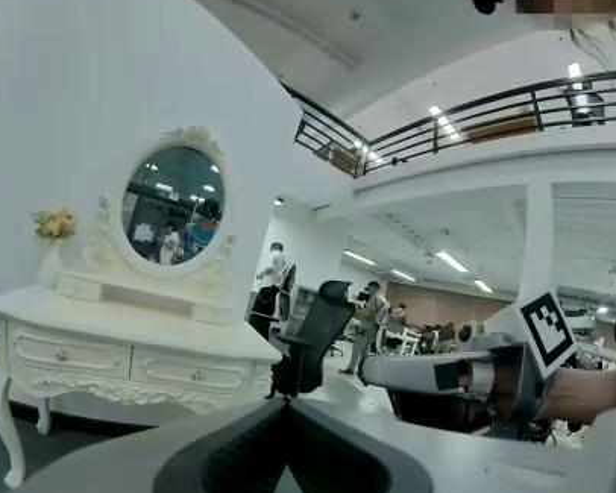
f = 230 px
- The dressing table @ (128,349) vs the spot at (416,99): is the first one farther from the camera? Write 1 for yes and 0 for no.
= 0
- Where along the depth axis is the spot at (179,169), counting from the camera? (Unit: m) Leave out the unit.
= 0.94
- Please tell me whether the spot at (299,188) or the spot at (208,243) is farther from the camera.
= spot at (299,188)
